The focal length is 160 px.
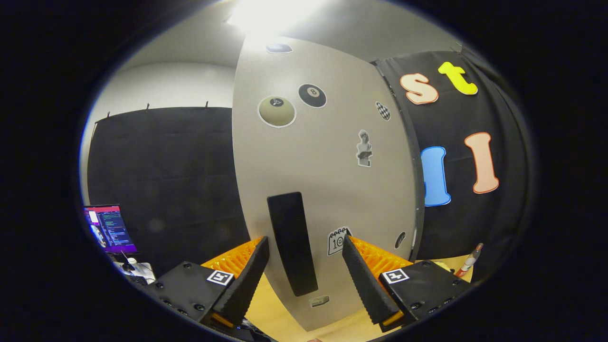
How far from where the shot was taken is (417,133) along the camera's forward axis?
21.55 inches

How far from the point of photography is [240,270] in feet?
0.254

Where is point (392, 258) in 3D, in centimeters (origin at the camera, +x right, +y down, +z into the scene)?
(6.0, 6.7, 8.5)

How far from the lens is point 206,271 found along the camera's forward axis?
60mm

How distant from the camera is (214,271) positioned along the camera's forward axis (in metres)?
0.062

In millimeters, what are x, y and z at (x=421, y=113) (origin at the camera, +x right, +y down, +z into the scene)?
(519, -334, 515)

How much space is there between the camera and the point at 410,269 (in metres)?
0.061

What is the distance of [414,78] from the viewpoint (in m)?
0.481

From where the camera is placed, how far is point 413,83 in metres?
0.497

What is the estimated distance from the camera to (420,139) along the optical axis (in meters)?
0.544

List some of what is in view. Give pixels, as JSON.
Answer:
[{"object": "wooden table", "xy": [280, 318]}, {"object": "laptop", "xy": [110, 229]}]
